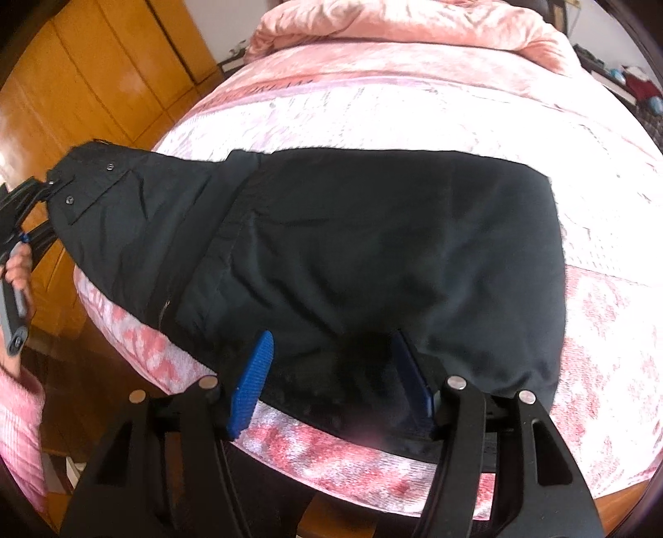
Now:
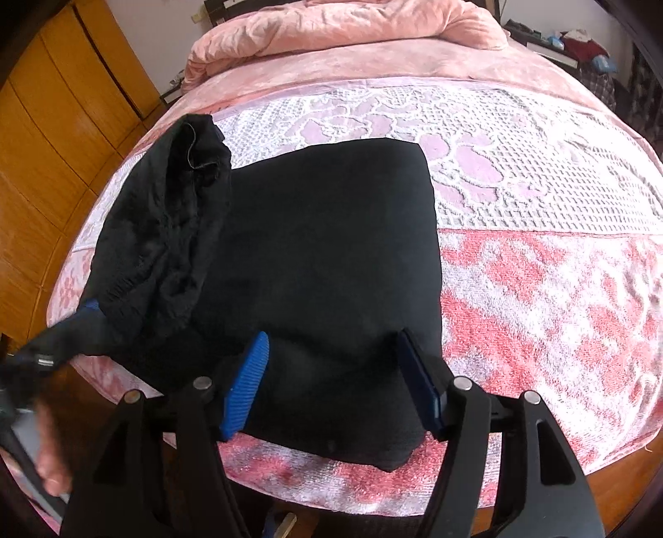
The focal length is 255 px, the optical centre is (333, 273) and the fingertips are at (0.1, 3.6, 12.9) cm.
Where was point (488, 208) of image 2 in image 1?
[583, 247]
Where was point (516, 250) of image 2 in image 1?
[600, 291]
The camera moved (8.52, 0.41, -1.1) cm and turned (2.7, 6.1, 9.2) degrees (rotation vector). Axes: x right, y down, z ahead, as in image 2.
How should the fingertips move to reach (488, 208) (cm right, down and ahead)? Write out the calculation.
Match in image 1: (583, 247)
Lens distortion: too large to triangulate
Estimated depth ≈ 20.3 cm
Right of the camera ≈ 14.6 cm
Down from the camera ≈ -6.1 cm
From the fingertips = (right, down, depth) - fingertips = (14.6, -6.1, 20.3) - (0.1, 3.6, 12.9) = (14.5, -9.7, 7.4) cm
Between the fingers? no
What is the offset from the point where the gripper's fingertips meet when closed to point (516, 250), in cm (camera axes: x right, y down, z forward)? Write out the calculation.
Match in image 1: (600, 291)
Lens distortion: too large to triangulate
Estimated depth ≈ 17.7 cm
Right of the camera ≈ 15.6 cm
Down from the camera ≈ -2.0 cm
From the fingertips = (right, down, depth) - fingertips = (15.6, -2.0, 17.7) - (0.1, 3.6, 12.9) = (15.5, -5.6, 4.8) cm
Between the fingers? no
